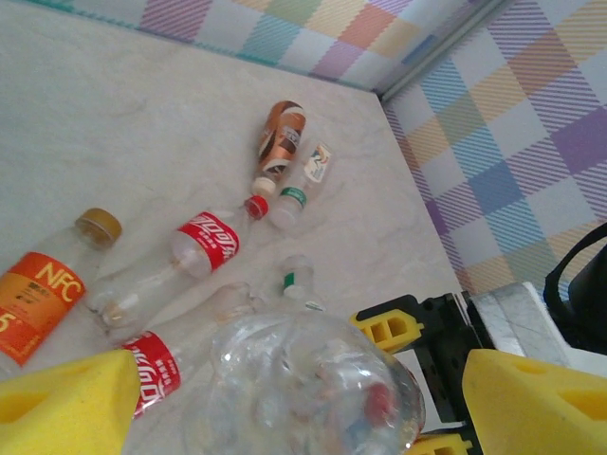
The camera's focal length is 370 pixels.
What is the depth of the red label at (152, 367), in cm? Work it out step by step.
Real span ≈ 6.1 cm
Opposite edges: (146, 331), (158, 402)
Span in the image = sqrt((158 - 146)^2 + (402 - 331)^2) = 72 px
Distance from the camera = focal length * real span / span in the image = 370 * 6.1 / 72 = 31.3 cm
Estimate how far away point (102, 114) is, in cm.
45.2
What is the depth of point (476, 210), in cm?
81.2
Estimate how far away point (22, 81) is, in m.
0.411
